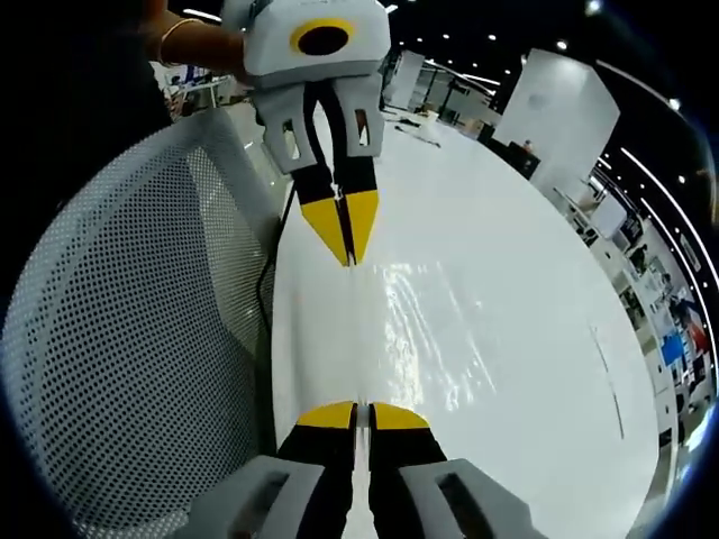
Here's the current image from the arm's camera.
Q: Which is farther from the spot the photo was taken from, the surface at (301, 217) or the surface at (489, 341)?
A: Comparing how far the surface at (301, 217) and the surface at (489, 341) are from the camera, the farther is the surface at (301, 217).
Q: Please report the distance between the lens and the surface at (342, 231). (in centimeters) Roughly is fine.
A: The distance from the camera to the surface at (342, 231) comes out to 14 centimeters.
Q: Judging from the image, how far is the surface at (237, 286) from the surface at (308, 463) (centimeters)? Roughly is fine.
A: Between the surface at (237, 286) and the surface at (308, 463), the distance is 18 centimeters.
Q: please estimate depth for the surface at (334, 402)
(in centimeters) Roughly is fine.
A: Looking through the camera, the surface at (334, 402) is about 17 centimeters away.
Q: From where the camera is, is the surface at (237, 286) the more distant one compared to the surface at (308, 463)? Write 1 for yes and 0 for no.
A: 1
